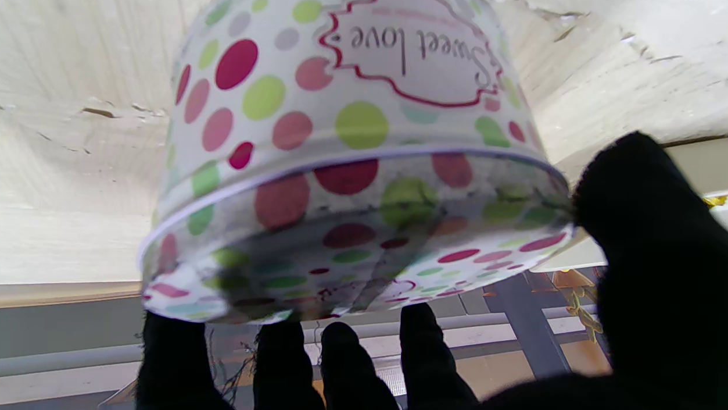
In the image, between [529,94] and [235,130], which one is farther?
[529,94]

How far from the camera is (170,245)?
0.216 feet

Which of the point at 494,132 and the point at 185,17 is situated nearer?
the point at 494,132

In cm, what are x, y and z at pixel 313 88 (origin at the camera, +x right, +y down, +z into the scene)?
(-1.0, -2.4, 6.4)

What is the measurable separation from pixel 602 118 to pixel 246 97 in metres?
0.18

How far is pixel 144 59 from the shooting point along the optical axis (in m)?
0.10

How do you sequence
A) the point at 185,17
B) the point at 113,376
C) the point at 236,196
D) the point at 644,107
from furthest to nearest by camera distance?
1. the point at 113,376
2. the point at 644,107
3. the point at 185,17
4. the point at 236,196

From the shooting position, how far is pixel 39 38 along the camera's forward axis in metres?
0.09

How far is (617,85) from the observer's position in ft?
0.46

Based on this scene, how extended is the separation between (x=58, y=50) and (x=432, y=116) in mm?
116

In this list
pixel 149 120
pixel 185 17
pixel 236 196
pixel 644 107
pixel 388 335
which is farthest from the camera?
pixel 388 335

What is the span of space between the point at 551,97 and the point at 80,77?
0.18 meters

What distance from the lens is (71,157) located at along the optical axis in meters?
0.14

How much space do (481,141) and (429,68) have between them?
20mm

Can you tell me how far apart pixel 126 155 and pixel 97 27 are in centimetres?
7.4

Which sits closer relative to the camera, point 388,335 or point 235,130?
point 235,130

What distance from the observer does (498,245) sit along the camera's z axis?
8.3 centimetres

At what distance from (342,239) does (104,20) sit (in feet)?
0.31

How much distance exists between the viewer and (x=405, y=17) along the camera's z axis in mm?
74

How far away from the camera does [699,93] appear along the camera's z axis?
153 mm

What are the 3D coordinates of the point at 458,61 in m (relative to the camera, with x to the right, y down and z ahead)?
(0.022, -0.033, 0.073)

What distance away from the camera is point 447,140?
0.06 m

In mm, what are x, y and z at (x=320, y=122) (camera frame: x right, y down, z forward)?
(-8, -16, 61)
